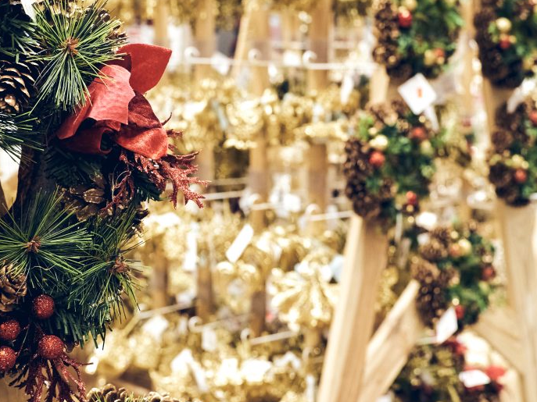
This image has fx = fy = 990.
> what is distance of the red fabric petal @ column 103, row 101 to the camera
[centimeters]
roughly 66.5 centimeters
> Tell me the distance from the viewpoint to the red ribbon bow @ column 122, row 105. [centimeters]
roughly 66.3 centimeters
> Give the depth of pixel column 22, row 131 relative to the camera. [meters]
roughly 0.664 meters
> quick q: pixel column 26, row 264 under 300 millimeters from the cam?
no
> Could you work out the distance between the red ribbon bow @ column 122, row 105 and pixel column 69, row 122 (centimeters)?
roughly 3.9 centimeters
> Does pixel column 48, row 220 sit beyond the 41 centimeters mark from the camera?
yes
